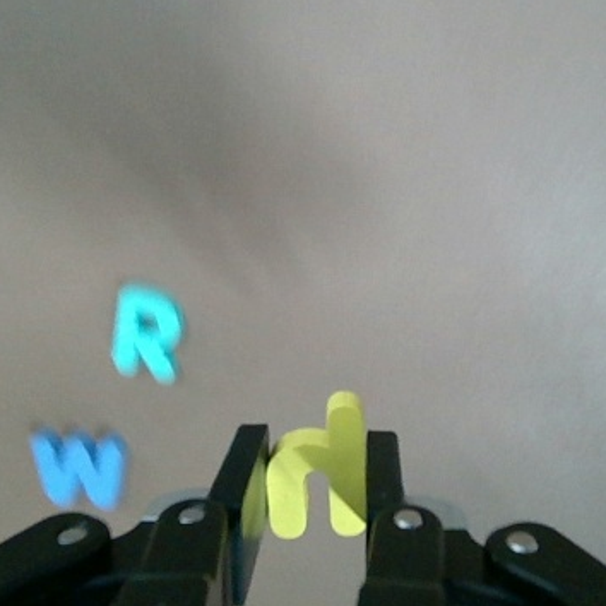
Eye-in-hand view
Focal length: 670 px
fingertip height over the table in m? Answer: I'd estimate 0.108 m.
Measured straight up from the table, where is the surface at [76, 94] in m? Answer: Its height is 0.000 m.
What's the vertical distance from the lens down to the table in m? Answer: It's 0.252 m up.
